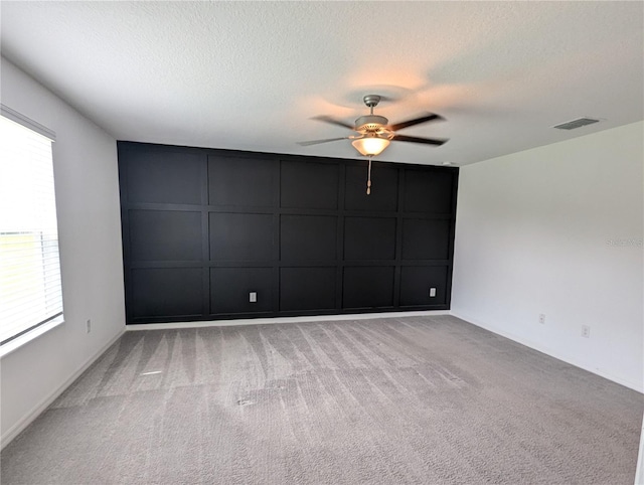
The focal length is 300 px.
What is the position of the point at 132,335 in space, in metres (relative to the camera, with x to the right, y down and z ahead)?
(-2.38, 1.17, 3.76)

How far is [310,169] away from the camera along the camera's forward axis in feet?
14.5

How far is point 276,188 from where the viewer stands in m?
4.31

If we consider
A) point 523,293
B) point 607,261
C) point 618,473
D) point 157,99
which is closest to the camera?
point 618,473

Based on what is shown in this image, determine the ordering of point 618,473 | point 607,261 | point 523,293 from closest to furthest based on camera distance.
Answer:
point 618,473
point 607,261
point 523,293

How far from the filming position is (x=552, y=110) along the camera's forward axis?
2.44 m

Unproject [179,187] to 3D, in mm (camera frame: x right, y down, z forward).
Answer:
(-1905, -734, 4000)

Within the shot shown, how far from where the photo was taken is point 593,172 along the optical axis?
306 centimetres

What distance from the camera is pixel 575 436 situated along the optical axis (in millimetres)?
2061

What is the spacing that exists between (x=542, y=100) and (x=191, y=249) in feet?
13.4

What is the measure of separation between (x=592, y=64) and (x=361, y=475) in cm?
273

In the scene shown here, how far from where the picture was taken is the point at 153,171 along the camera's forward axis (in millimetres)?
3914

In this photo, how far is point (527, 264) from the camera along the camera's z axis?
3770 millimetres

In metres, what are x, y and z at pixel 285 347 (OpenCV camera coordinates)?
(-0.43, 1.23, 3.49)

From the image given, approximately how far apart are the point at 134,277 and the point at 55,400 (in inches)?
73.0

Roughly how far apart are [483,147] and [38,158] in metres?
4.36

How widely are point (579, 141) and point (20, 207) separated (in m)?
4.96

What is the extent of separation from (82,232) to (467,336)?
180 inches

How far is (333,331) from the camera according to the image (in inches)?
161

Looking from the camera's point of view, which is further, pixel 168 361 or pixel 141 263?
pixel 141 263

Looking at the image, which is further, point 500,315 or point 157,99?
point 500,315

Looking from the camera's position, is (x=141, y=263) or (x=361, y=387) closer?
(x=361, y=387)

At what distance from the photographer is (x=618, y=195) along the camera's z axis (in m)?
2.87
